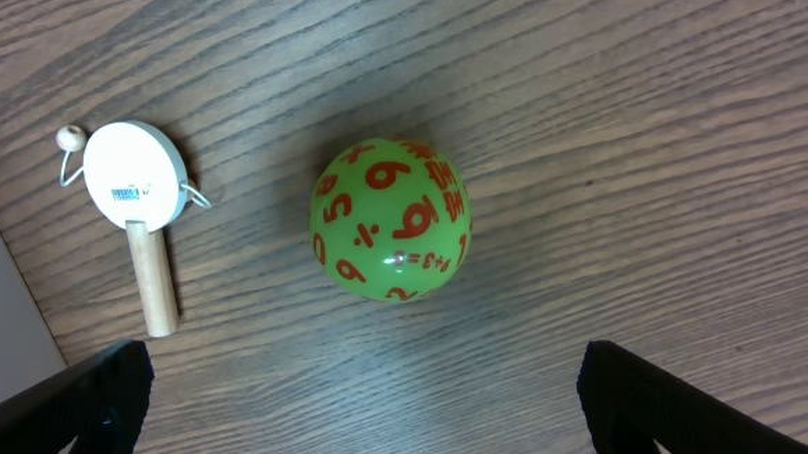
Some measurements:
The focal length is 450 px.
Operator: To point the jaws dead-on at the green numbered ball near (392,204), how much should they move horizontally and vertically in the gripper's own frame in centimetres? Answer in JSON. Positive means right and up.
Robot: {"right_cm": 1.1, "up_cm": 0.7}
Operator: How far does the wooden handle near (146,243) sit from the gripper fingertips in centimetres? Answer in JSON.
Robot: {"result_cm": 14.8}
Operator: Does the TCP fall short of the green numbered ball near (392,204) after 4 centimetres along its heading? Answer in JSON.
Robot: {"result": true}
